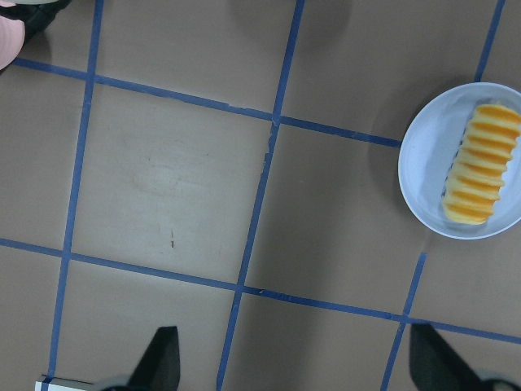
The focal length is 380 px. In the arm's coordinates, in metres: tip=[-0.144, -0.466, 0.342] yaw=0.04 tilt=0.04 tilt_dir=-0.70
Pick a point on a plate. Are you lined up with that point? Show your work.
Plate: pixel (433, 138)
Where the gripper would land: (265, 203)
Gap right in the picture: about 0.222 m
Gap up in the picture: about 0.082 m
Picture right, in the arm's axes = (cos(yaw), sin(yaw)) = (cos(0.04), sin(0.04)) = (0.999, 0.040)
Picture up, in the arm's axes = (-sin(yaw), cos(yaw)) = (-0.040, 0.999)
Move = gap right * picture right + gap up * picture up = 0.222 * (0.999, 0.040) + 0.082 * (-0.040, 0.999) = (0.218, 0.091) m
Target = tip + move = (-0.144, -0.466) + (0.218, 0.091) = (0.074, -0.375) m
Distance to move = sqrt(0.218^2 + 0.091^2) = 0.236 m
Lined up (within 0.02 m)? 0.236 >= 0.02, so no
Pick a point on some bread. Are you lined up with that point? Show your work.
Bread: pixel (475, 182)
Where the gripper would land: (265, 203)
Gap right in the picture: about 0.261 m
Gap up in the picture: about 0.027 m
Picture right, in the arm's axes = (cos(yaw), sin(yaw)) = (cos(0.04), sin(0.04)) = (0.999, 0.040)
Picture up, in the arm's axes = (-sin(yaw), cos(yaw)) = (-0.040, 0.999)
Move = gap right * picture right + gap up * picture up = 0.261 * (0.999, 0.040) + 0.027 * (-0.040, 0.999) = (0.260, 0.037) m
Target = tip + move = (-0.144, -0.466) + (0.260, 0.037) = (0.116, -0.429) m
Distance to move = sqrt(0.260^2 + 0.037^2) = 0.263 m
Lined up (within 0.02 m)? 0.263 >= 0.02, so no
